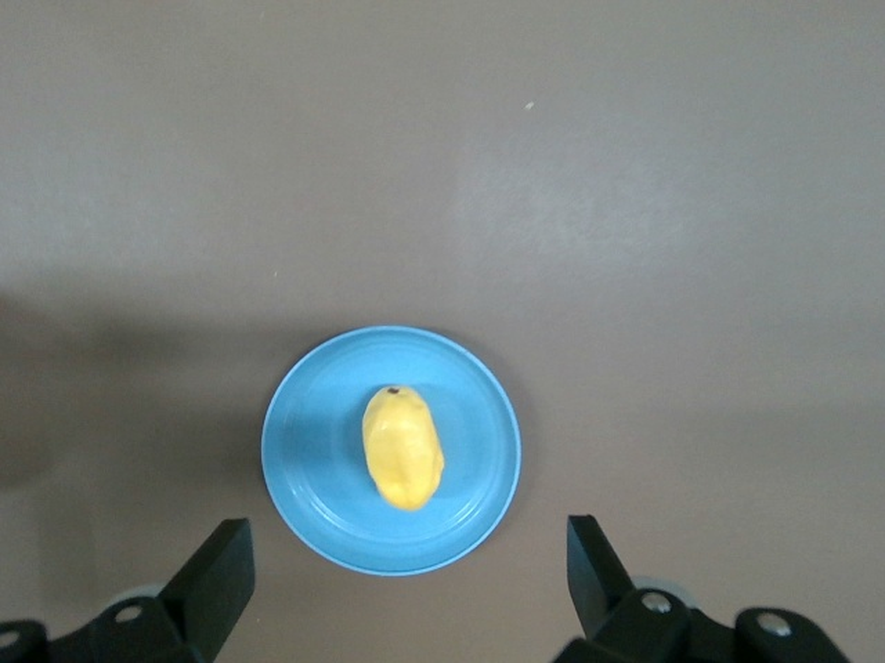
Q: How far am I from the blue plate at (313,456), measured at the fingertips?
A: 278 mm
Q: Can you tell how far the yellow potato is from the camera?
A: 363 mm
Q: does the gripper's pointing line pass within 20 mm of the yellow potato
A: No
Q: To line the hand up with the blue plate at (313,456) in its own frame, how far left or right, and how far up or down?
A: 91 mm left / 67 mm down
